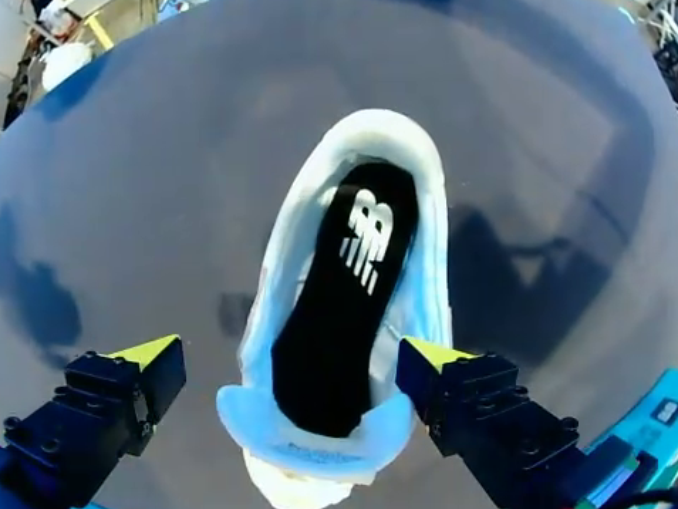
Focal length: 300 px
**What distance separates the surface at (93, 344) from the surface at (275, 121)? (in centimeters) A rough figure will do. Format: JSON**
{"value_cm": 29}

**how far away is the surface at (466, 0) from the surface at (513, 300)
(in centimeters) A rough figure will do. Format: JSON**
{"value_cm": 32}

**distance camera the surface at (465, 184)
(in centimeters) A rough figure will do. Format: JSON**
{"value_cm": 23}

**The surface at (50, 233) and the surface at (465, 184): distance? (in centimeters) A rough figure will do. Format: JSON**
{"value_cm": 44}

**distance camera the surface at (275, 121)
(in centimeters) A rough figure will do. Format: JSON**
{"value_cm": 23}

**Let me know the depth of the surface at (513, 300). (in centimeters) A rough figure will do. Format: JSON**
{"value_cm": 23}

